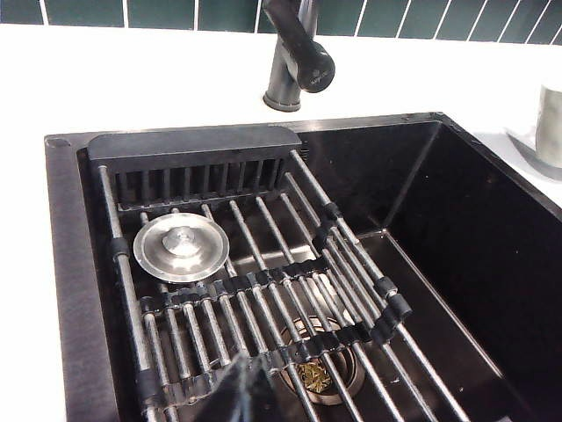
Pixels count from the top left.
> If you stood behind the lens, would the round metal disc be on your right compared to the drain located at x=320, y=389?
no
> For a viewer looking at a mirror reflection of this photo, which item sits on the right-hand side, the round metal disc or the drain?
the round metal disc
